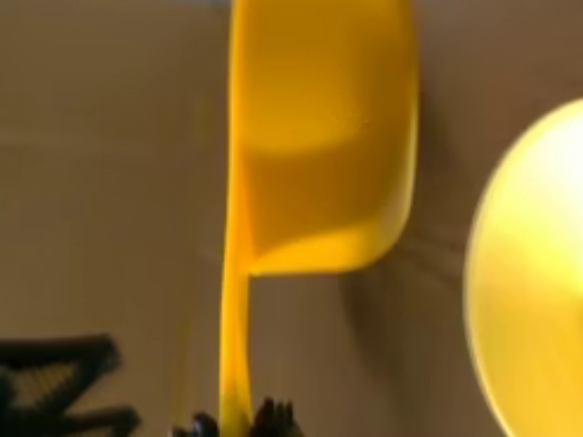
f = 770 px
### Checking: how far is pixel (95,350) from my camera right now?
40.9 cm.

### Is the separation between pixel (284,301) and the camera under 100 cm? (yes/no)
Yes.

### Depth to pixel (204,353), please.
90.6 cm.

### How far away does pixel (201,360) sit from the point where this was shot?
91.5 cm.

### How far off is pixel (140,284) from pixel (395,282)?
53.2 cm.

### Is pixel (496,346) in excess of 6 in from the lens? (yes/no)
Yes.

